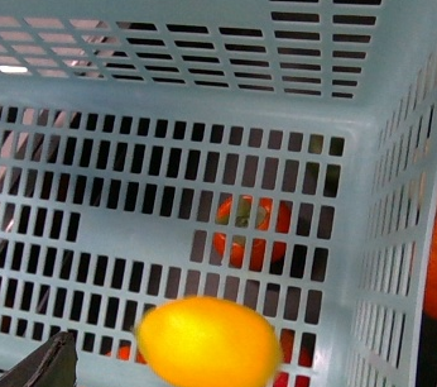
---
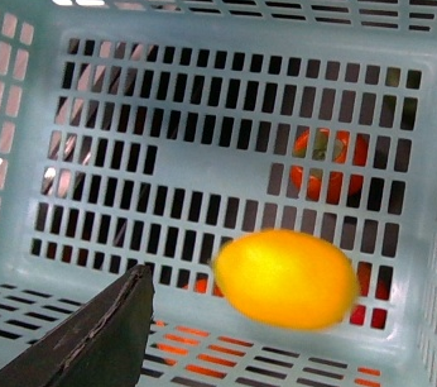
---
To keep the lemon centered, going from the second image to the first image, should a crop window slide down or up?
Down.
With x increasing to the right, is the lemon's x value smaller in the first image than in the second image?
Yes.
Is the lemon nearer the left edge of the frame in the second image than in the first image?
No.
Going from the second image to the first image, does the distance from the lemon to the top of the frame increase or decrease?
Increase.
